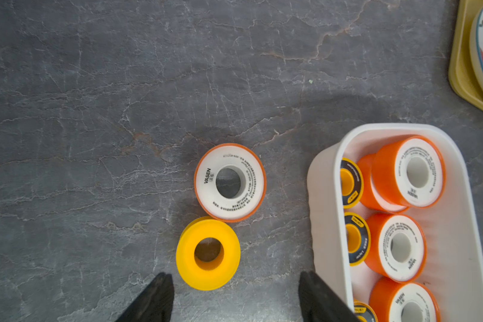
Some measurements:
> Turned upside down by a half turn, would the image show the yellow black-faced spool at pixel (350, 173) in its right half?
no
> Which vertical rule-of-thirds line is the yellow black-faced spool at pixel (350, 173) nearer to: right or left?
right
